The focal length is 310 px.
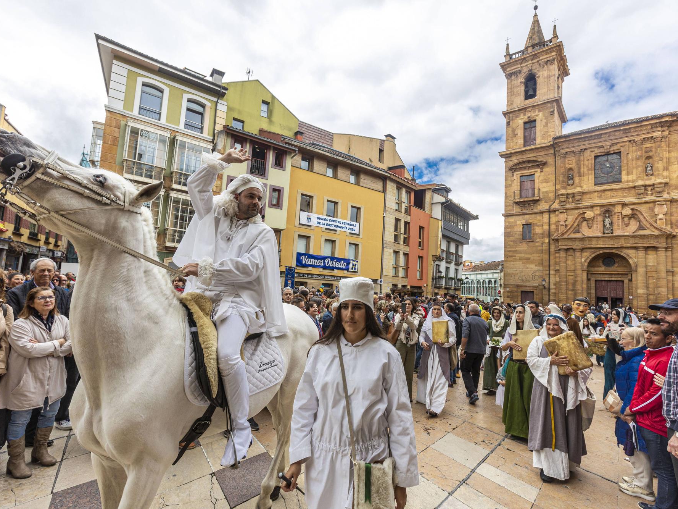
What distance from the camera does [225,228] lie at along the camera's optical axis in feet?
8.31

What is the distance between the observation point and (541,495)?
3.19 meters

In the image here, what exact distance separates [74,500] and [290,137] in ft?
70.1

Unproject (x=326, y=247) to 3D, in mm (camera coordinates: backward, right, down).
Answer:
(-22010, -892, -518)

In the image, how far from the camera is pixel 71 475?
3.12 m

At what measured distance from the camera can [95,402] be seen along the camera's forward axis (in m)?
1.88

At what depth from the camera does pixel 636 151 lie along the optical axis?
21.9 metres

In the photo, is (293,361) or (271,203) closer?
(293,361)

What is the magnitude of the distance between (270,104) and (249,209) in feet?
71.1

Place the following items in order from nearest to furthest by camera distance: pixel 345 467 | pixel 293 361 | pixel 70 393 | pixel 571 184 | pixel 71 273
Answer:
pixel 345 467
pixel 293 361
pixel 70 393
pixel 71 273
pixel 571 184

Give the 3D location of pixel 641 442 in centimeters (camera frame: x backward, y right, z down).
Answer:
(-319, 316, 196)

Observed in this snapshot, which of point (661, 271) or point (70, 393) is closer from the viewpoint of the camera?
point (70, 393)

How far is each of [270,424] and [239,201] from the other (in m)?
3.76

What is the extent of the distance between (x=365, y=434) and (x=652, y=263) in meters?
27.9

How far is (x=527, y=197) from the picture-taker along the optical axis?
25.5m

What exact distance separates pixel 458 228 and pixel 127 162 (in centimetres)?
2944

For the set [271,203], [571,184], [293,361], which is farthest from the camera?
[571,184]

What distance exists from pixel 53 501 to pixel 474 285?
2990 inches

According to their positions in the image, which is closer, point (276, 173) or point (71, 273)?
point (71, 273)

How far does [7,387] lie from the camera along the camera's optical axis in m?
3.08

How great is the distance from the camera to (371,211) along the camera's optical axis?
24.0 m

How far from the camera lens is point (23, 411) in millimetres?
3135

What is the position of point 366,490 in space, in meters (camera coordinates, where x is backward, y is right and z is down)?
(-1.76, 0.16, 1.33)
